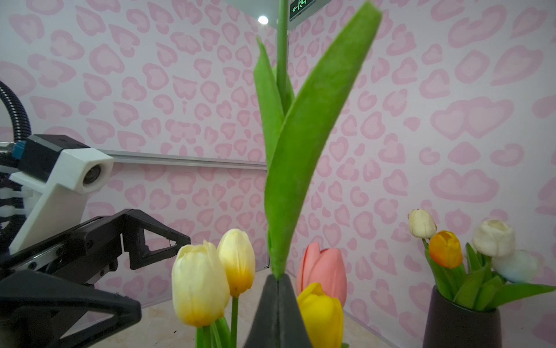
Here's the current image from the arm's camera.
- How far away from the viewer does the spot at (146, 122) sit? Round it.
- That's 59 cm.
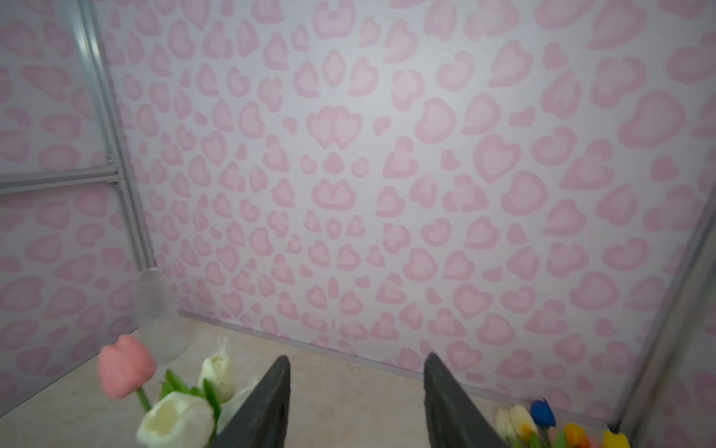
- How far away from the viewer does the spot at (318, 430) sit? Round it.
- That's 46 cm.
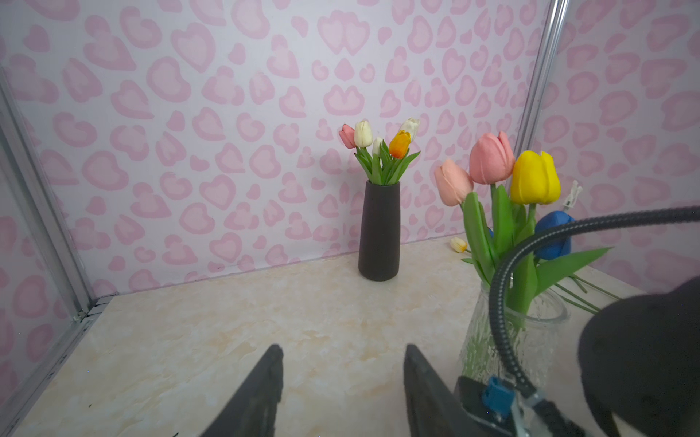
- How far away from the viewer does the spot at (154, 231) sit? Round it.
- That's 54 cm.
